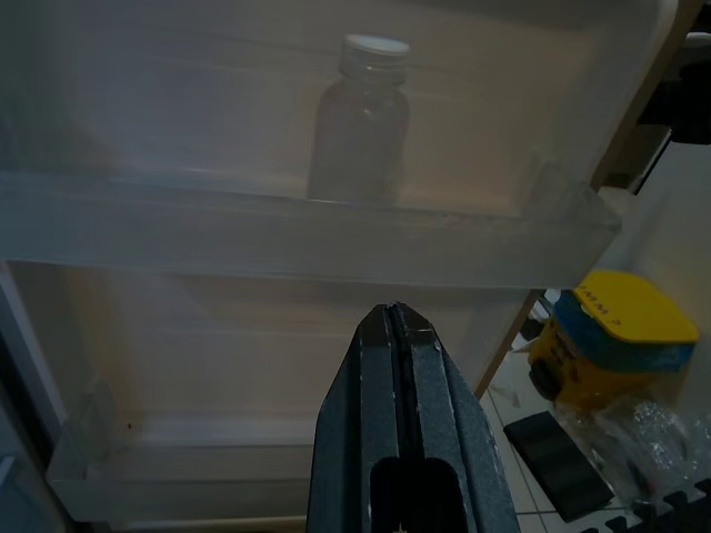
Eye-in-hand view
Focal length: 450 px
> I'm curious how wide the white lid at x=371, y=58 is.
approx. 24 millimetres
